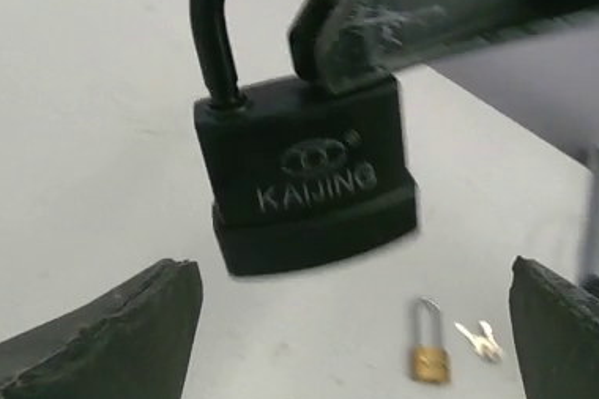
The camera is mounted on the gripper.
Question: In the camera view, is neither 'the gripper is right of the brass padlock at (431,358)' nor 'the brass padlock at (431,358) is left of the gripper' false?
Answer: no

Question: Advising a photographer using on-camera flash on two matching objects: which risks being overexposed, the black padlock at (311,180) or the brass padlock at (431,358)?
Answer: the black padlock

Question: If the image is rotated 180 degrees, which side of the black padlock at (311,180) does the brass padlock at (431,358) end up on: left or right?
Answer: left

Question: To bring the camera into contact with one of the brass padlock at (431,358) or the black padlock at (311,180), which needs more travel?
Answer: the brass padlock

